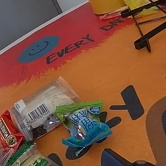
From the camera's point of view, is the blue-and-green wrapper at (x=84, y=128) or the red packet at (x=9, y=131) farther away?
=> red packet
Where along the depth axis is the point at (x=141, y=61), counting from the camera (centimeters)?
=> 26.4
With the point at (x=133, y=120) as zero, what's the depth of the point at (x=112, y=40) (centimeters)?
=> 13.3
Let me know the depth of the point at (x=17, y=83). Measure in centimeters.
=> 33.6
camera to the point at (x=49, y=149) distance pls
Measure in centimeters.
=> 20.4
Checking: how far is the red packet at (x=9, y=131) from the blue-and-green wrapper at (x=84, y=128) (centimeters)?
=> 9.3
